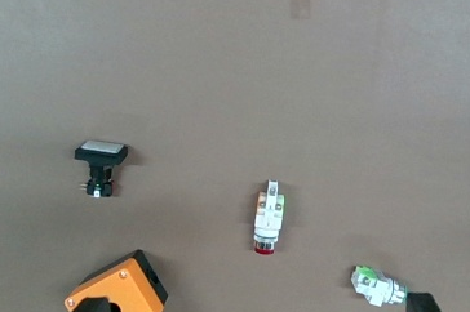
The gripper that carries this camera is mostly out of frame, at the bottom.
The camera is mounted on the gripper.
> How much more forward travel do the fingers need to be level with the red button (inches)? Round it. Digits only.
16
